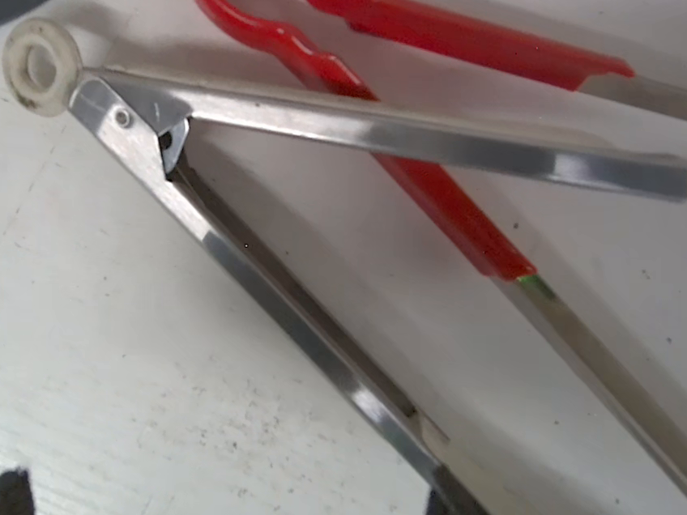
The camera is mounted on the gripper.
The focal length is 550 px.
[request] Does the point at (158, 334) lie farther from the camera than the point at (515, 242)?
[reply] no
[request] What is the Euclidean distance between the point at (305, 408) and the point at (373, 175)?
[reply] approx. 6.7 cm
[request] Is it the point at (567, 12) or the point at (134, 361) that's farther from the camera?
[reply] the point at (567, 12)
[request] The point at (162, 373) closer than 40 cm to the lens?
[reply] yes
[request] How far does the point at (162, 373) sit from the point at (134, 361)?
[reply] approx. 0.9 cm
